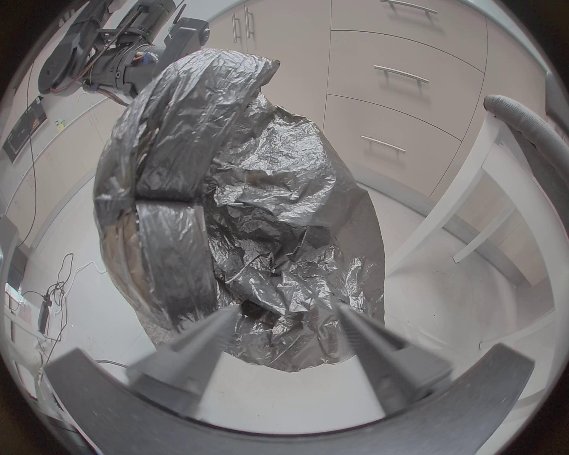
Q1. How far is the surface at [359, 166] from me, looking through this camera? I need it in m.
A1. 0.536 m.

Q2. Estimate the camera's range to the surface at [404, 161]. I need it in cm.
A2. 40.4 cm.

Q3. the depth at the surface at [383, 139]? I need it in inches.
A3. 16.0 in.

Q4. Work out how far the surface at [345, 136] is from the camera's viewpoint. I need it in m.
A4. 0.483 m.

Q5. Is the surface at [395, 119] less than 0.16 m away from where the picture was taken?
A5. Nope.

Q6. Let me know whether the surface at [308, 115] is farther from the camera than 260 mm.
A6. Yep.

